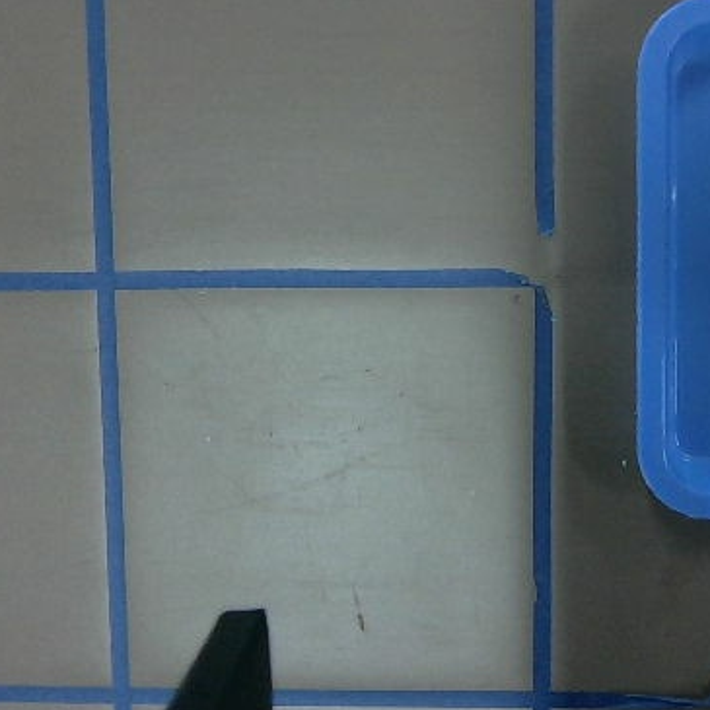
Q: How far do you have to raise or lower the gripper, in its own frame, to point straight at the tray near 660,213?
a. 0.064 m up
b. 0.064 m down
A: a.
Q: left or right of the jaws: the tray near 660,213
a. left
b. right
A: b.
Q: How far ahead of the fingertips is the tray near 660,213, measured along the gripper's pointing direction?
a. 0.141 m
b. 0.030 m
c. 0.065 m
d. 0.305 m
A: d.
